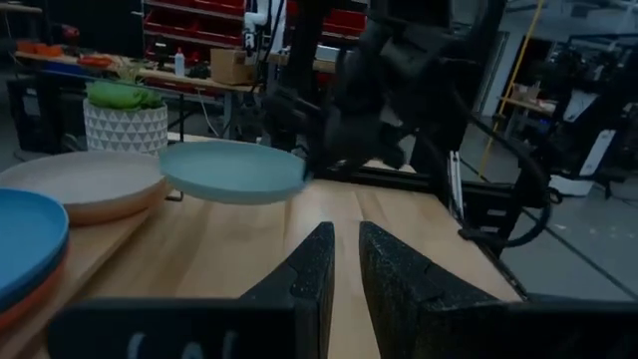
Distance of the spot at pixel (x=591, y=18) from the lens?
3.965 metres
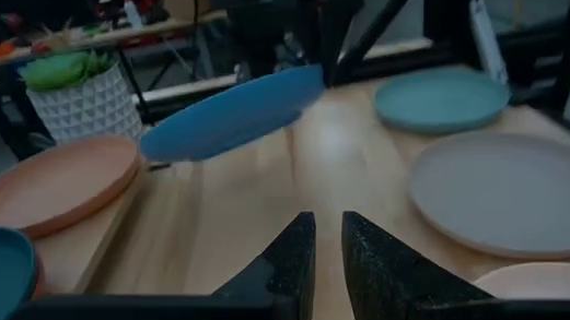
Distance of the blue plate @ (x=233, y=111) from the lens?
0.268 metres
